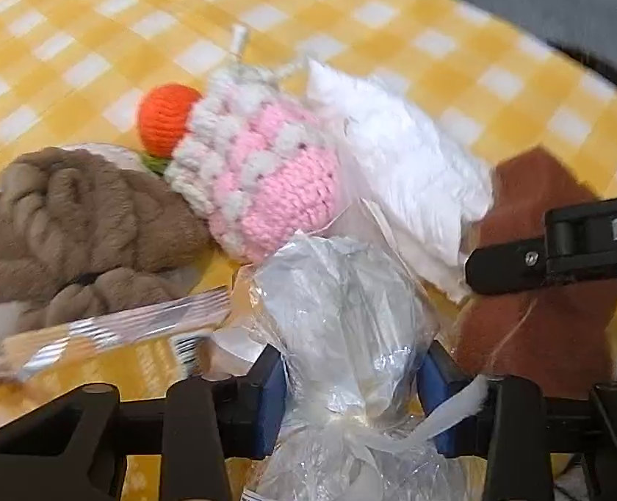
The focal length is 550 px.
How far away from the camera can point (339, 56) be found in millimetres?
358

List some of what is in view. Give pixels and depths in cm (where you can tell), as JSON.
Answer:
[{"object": "white crumpled cloth", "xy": [409, 160], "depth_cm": 23.0}, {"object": "orange knitted ball", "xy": [167, 120], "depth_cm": 27.4}, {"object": "crinkled clear plastic bag", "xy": [343, 314]}, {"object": "sponge", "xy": [541, 314], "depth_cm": 17.7}, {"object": "silver foil-wrapped packet", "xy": [100, 336], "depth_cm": 16.8}]

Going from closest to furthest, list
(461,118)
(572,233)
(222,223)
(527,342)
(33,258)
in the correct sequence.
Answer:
(572,233)
(527,342)
(33,258)
(222,223)
(461,118)

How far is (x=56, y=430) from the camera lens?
0.084 meters

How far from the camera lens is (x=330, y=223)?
0.223 metres

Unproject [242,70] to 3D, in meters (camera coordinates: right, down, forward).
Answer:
(-0.033, -0.086, 0.254)

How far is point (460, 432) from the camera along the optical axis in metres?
0.099

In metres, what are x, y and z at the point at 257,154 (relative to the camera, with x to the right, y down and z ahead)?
(-0.022, -0.041, 0.234)

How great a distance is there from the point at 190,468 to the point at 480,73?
34.8 cm

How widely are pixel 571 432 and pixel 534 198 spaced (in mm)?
134

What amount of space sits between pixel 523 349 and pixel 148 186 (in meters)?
0.189

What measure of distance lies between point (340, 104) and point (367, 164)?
3.2 cm

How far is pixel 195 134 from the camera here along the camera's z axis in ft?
0.859

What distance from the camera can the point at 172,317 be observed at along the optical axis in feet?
0.585

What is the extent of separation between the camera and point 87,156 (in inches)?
10.11

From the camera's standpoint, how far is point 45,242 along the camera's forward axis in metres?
0.209

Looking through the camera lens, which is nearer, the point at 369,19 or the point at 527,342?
the point at 527,342

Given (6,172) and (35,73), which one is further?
(35,73)
